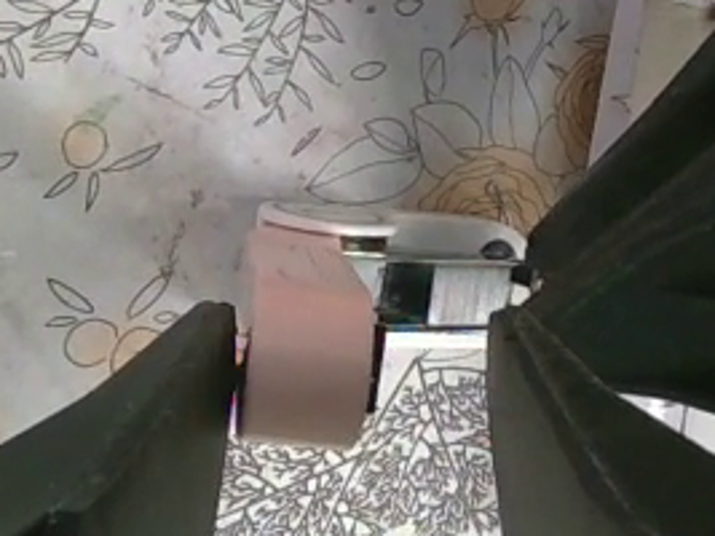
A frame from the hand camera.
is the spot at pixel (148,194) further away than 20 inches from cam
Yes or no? No
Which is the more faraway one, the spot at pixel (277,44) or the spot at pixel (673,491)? The spot at pixel (277,44)
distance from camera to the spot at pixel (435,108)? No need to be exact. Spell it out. Eight inches
